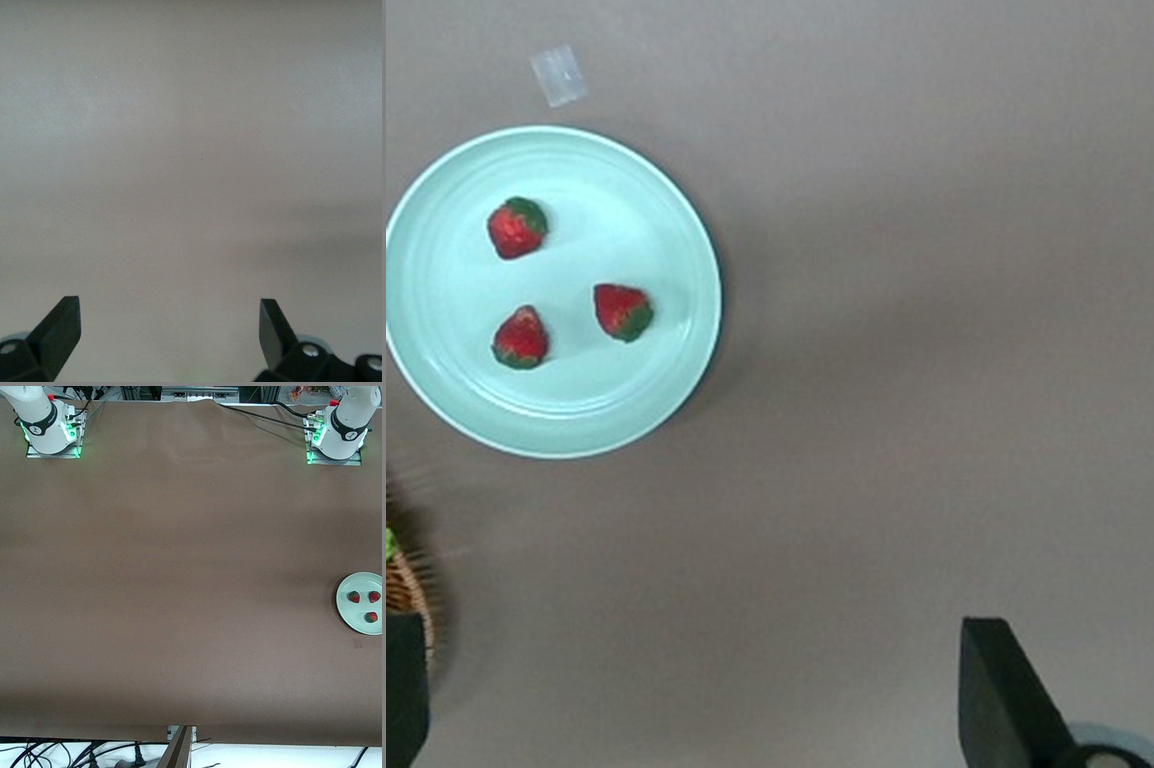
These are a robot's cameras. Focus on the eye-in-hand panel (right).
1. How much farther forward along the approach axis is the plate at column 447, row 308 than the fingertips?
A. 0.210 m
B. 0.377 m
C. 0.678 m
B.
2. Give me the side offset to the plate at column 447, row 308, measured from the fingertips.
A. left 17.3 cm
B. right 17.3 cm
A.
